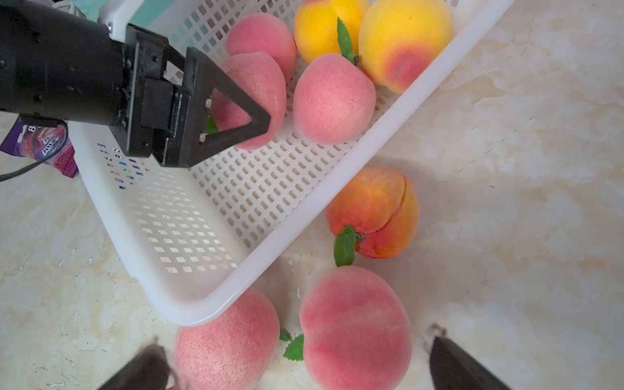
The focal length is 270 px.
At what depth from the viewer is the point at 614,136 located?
248mm

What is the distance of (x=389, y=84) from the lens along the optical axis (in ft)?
0.859

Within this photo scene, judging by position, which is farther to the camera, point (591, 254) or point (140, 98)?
point (591, 254)

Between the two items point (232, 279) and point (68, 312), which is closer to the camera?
point (232, 279)

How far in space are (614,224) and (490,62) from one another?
17.4 centimetres

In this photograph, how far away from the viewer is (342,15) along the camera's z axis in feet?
0.892

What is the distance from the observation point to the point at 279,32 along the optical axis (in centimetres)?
28.8

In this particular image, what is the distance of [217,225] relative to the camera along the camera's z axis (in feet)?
0.947

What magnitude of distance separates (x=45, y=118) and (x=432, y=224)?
0.971 ft

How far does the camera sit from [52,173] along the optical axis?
0.396 meters

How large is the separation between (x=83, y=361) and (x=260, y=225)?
240mm

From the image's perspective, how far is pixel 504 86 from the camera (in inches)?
11.18

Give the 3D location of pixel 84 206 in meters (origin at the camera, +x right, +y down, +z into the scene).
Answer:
(-0.314, 0.015, 0.359)

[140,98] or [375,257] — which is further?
[375,257]

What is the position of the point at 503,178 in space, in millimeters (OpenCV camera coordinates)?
(171, -14, 255)

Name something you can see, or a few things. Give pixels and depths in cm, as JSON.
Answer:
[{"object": "orange peach", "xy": [374, 215], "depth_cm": 20.3}, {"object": "loose peach", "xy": [355, 334], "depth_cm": 17.0}, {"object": "speckled peach", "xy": [228, 346], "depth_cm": 17.9}]

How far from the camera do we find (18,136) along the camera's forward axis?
40.9 centimetres

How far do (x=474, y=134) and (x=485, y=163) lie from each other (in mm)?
30
